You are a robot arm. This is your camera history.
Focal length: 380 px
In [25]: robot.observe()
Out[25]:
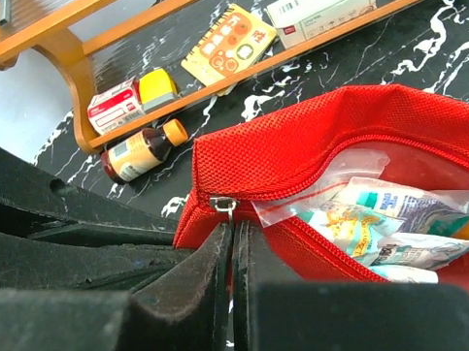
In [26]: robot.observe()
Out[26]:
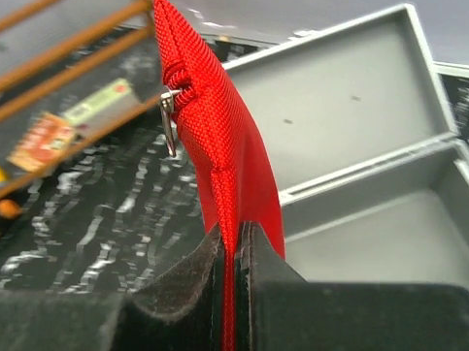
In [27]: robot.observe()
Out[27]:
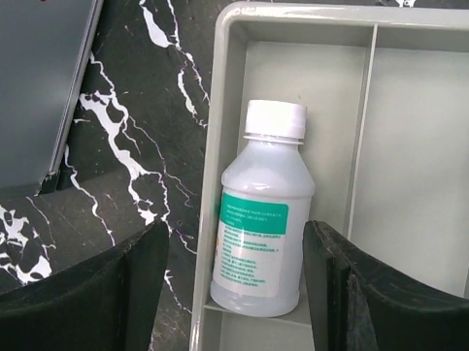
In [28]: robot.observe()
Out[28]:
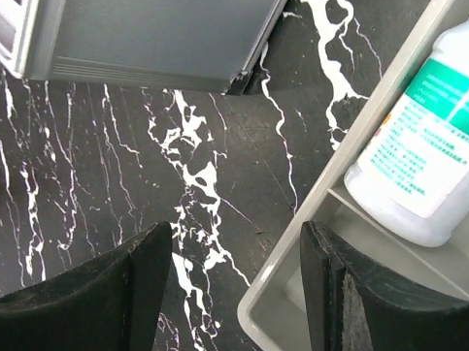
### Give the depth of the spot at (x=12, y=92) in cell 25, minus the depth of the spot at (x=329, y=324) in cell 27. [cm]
43.9 cm

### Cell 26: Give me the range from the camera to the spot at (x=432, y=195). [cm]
50.3 cm

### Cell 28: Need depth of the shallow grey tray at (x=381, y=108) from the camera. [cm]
13.8 cm

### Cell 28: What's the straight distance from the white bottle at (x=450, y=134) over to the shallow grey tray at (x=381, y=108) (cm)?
2.9 cm

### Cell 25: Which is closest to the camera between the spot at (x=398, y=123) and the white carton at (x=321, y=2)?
the spot at (x=398, y=123)

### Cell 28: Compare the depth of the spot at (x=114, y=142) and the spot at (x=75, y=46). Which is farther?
the spot at (x=114, y=142)

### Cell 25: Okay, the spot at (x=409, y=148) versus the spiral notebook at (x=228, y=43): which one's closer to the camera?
the spot at (x=409, y=148)

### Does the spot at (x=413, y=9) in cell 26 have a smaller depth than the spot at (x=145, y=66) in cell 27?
no

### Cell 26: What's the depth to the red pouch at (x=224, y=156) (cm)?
11.7 cm

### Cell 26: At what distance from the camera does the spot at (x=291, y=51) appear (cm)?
43.5 cm

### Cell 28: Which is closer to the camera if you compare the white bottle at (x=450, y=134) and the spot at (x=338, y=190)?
the white bottle at (x=450, y=134)

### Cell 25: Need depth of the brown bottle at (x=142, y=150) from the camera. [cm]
43.8 cm

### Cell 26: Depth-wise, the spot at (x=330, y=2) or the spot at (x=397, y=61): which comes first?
the spot at (x=397, y=61)

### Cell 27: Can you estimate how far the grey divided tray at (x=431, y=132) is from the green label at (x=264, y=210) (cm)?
9.6 cm

